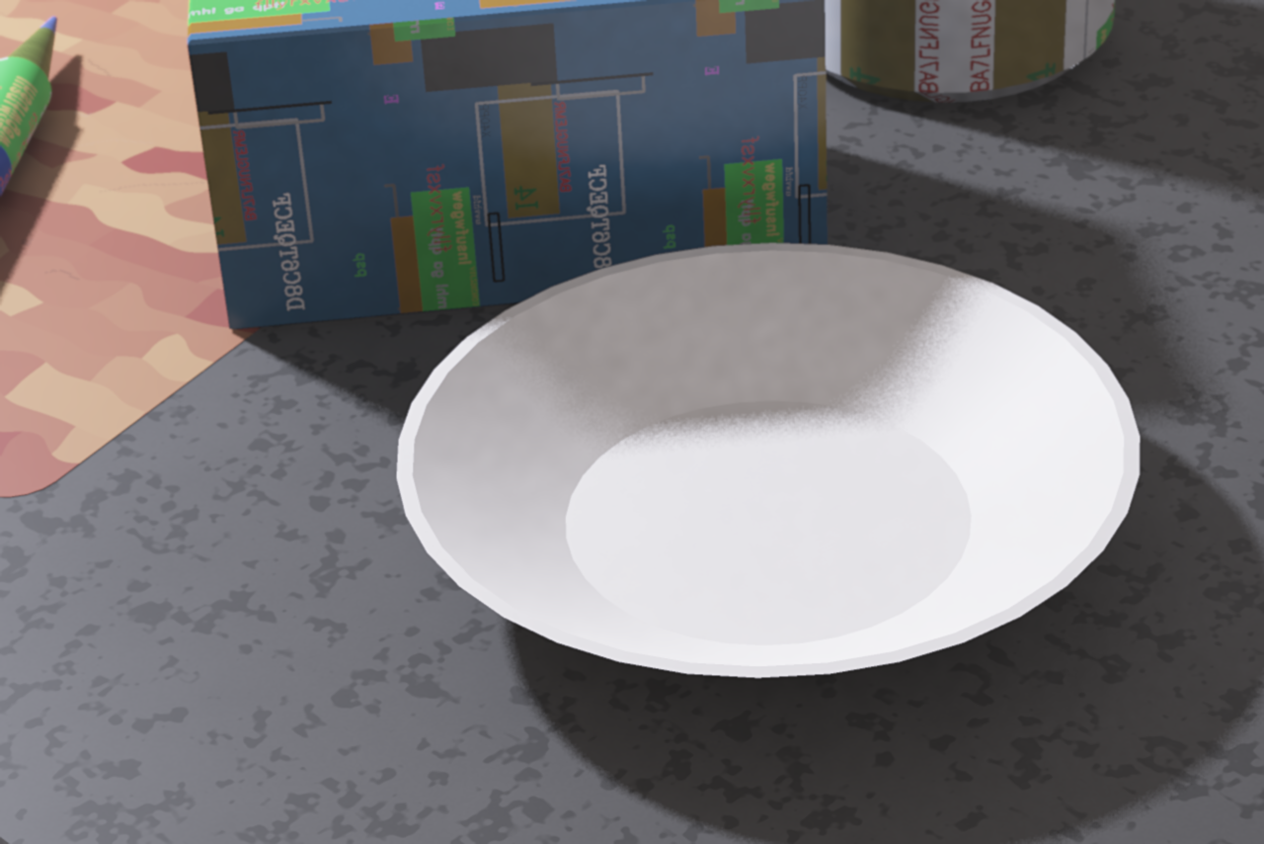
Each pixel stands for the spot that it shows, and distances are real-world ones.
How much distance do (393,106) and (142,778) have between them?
16.5 cm

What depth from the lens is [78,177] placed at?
0.714 metres

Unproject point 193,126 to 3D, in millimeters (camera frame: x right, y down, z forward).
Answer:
(-109, -74, 733)

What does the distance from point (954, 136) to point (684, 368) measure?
0.128 metres

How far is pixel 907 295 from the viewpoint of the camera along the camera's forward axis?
0.619m

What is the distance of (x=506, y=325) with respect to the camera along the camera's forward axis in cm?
61.0

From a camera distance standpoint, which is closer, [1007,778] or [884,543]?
[1007,778]

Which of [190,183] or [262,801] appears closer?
[262,801]

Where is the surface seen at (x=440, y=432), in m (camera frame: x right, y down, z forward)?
(-0.038, 0.002, 0.584)

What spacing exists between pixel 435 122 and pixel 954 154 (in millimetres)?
141

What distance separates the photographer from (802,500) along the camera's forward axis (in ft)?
1.927

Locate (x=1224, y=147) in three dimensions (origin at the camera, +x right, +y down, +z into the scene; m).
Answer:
(0.141, -0.065, 0.701)

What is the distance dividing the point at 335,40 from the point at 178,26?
0.173 meters

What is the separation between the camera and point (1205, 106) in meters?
0.718

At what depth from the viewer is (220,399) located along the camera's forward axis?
0.633m

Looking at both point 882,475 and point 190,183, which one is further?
point 190,183

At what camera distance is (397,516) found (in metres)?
0.596

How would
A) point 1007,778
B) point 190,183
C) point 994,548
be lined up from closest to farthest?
1. point 1007,778
2. point 994,548
3. point 190,183

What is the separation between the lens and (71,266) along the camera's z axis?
0.681 metres

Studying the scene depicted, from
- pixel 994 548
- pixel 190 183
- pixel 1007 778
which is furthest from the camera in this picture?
pixel 190 183

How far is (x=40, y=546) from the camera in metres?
0.593

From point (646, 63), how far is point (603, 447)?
0.279 feet

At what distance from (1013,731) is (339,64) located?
0.204 metres
